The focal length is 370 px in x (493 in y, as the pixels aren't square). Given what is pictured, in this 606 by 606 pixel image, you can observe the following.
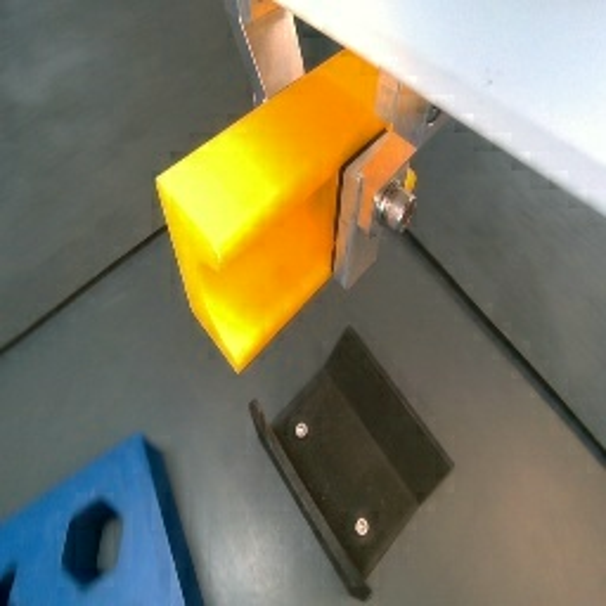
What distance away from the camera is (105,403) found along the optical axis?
34.4 cm

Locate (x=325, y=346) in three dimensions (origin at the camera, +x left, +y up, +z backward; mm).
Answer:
(-29, -30, -363)

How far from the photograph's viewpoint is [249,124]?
0.380 feet

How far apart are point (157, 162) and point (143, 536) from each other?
0.277 metres

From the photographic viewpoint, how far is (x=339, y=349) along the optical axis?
1.098 ft

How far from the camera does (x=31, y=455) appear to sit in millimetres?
327

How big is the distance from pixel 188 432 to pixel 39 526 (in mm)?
117

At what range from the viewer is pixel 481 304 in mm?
363

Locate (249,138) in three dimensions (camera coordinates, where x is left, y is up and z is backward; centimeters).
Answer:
(1.4, 3.8, -11.3)

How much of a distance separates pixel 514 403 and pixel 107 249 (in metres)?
0.418

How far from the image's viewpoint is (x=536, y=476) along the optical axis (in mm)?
315

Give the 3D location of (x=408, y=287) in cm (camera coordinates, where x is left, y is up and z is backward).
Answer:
(-11.7, 1.4, -38.6)

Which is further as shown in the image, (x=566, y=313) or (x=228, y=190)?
(x=566, y=313)

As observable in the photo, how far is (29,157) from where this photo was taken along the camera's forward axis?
345 millimetres

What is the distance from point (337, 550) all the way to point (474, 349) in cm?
20.7

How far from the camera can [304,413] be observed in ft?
1.089

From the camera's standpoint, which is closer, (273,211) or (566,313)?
(273,211)

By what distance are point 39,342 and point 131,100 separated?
0.674ft

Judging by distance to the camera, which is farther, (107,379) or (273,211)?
(107,379)

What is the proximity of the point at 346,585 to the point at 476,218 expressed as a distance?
276 mm

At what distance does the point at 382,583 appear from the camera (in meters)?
0.288

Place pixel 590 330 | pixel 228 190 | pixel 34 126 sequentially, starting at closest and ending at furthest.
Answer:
pixel 228 190 < pixel 590 330 < pixel 34 126

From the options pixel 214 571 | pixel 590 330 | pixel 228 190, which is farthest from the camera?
pixel 590 330
